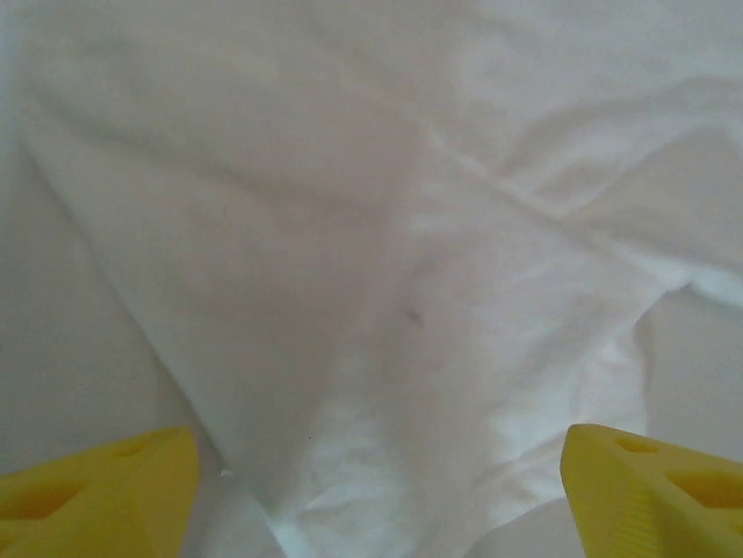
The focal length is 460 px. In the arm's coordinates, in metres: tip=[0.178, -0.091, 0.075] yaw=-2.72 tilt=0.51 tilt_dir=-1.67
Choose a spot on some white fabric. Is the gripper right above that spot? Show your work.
White fabric: pixel (360, 214)
Where the gripper would land: (331, 384)
Gap right in the picture ≈ 0.009 m
Gap up in the picture ≈ 0.055 m
Picture right, in the arm's axes = (cos(yaw), sin(yaw)) = (cos(-2.72), sin(-2.72)) = (-0.912, -0.409)
Picture up, in the arm's axes = (-sin(yaw), cos(yaw)) = (0.409, -0.912)
Move = gap right × picture right + gap up × picture up = 0.009 × (-0.912, -0.409) + 0.055 × (0.409, -0.912) = (0.014, -0.054) m
New position = tip + move = (0.178, -0.091) + (0.014, -0.054) = (0.192, -0.145) m
Distance to move = √(0.014² + (-0.054)²) = 0.056 m
Lined up (within 0.02 m)? 0.056 ≥ 0.02, so no
